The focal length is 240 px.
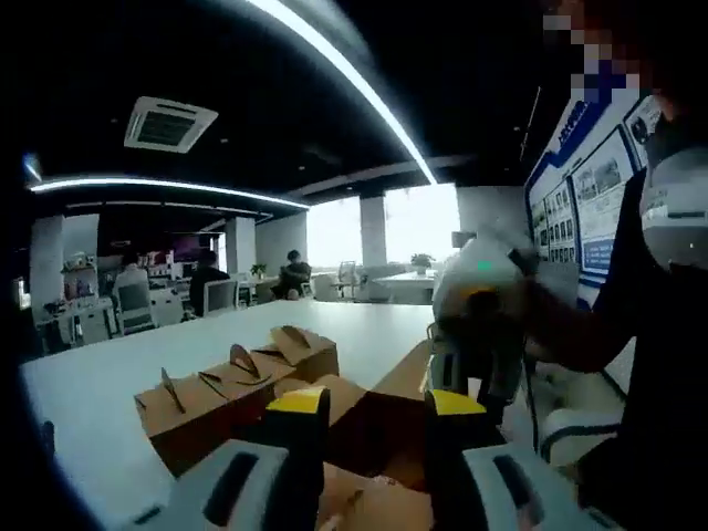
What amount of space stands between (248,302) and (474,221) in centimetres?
448.8

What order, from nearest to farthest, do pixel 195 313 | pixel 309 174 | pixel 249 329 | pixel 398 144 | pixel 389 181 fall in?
pixel 249 329 < pixel 195 313 < pixel 398 144 < pixel 309 174 < pixel 389 181

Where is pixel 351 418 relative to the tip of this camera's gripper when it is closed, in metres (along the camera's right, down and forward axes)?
(-0.015, 0.065, 0.054)

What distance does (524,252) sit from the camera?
5.43 inches

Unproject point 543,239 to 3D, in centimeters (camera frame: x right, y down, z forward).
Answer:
(268.2, -71.6, 286.9)

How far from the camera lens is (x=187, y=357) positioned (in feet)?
1.44

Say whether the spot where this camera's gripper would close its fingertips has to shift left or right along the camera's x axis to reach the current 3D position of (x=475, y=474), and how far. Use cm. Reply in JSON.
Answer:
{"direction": "right", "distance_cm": 3.0}

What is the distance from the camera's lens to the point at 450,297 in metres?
0.16

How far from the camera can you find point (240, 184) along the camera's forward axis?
3.47 meters

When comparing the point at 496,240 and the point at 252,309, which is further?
the point at 252,309

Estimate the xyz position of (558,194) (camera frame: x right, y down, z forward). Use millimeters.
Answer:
(2308, -1129, 2036)

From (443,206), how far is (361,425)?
468.3cm

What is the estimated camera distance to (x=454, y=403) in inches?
3.49

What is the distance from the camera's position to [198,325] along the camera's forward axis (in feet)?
2.48

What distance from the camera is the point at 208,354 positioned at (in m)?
0.48

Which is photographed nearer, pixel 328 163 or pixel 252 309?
pixel 252 309

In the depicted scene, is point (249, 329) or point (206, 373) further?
point (249, 329)

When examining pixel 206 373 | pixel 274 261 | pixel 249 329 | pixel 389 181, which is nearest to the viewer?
pixel 206 373

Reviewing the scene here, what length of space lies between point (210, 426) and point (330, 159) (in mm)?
3926

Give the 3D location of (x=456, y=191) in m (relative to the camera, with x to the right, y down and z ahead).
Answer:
(1.696, -1.866, 4.191)

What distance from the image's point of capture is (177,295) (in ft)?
7.30

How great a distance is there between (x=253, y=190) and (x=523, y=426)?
4.95 m

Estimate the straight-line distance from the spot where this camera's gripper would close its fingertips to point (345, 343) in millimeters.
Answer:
480

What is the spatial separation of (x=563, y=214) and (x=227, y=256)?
6620 mm

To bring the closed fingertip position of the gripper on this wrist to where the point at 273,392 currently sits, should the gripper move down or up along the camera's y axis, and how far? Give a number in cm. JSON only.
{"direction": "down", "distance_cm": 6.7}

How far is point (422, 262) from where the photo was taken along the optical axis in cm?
330.7

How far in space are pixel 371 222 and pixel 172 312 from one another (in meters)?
4.00
